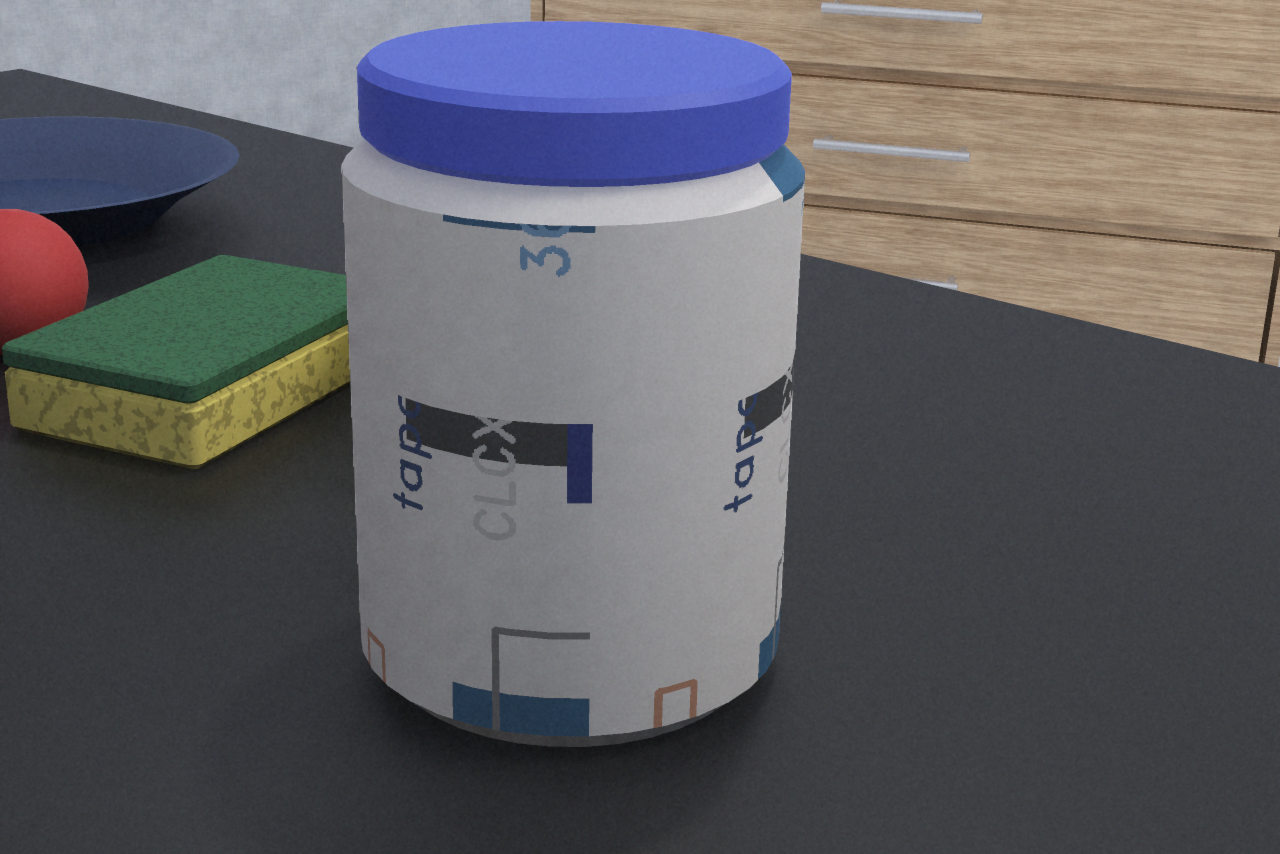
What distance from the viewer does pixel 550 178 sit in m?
0.30

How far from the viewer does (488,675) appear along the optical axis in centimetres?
33.3

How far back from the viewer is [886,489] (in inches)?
18.04

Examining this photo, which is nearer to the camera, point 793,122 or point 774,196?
point 774,196

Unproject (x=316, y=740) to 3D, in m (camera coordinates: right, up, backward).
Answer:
(-0.061, -0.059, -0.343)

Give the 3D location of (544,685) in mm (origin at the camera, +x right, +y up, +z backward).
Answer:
(-17, -47, -331)

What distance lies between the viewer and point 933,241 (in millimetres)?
1927

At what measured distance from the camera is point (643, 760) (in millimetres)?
339

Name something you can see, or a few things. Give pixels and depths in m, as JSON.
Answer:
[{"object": "sponge", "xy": [185, 361], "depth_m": 0.464}]

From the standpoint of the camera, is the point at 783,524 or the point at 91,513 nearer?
the point at 783,524

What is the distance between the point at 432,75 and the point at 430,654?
0.11m

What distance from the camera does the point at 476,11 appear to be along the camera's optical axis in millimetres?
3980

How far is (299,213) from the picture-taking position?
0.69 meters

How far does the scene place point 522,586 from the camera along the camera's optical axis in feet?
1.06

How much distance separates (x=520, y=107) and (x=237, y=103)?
11.982 ft

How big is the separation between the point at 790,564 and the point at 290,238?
0.30m

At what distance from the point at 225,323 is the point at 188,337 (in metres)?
0.01

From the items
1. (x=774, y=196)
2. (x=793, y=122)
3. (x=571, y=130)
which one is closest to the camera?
(x=571, y=130)
